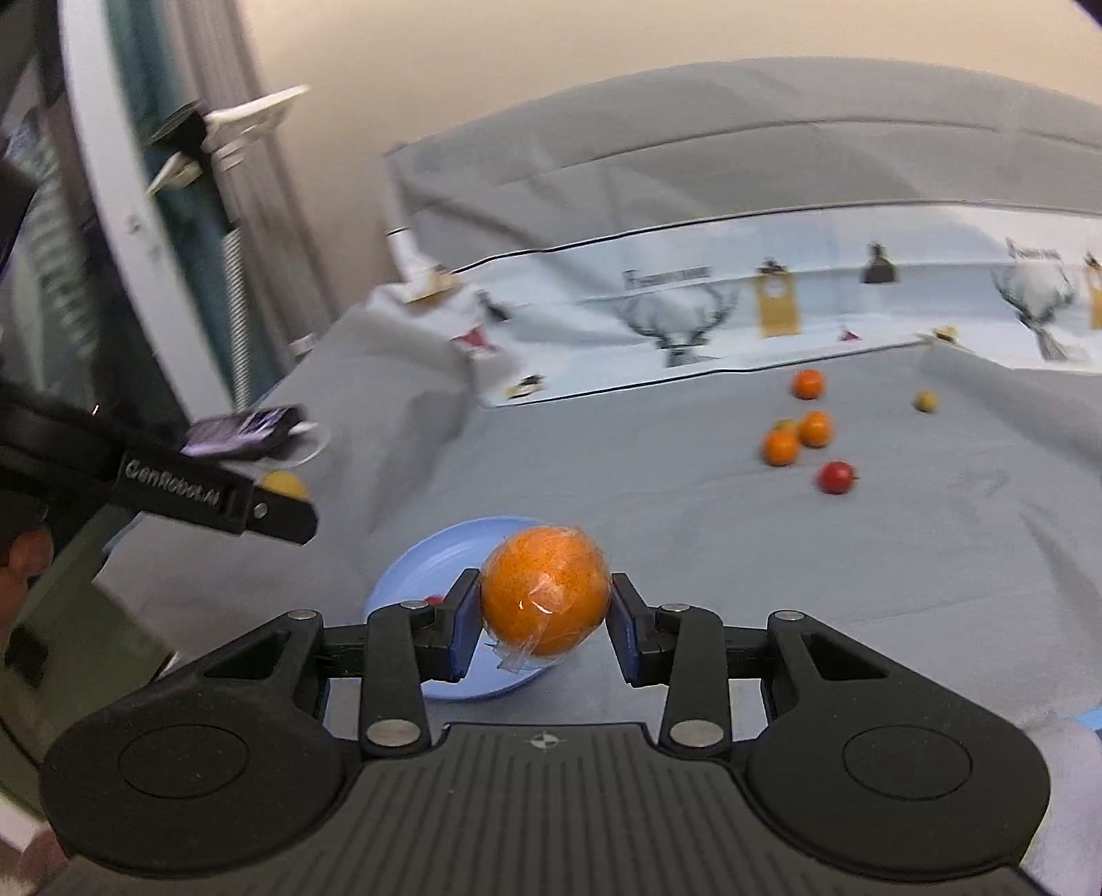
To bring the light blue plate seen at (430, 567) to the grey cloth seen at (679, 144), should the robot move it toward the left or the right side of the image? Right.
Thinking about the light blue plate seen at (430, 567), would the orange fruit seen at (545, 583) need to go farther away from the camera or closer to the camera to end up in the same spot? Farther.
camera-relative depth of the orange fruit seen at (545, 583) versus the grey cloth seen at (679, 144): closer or farther? Closer.
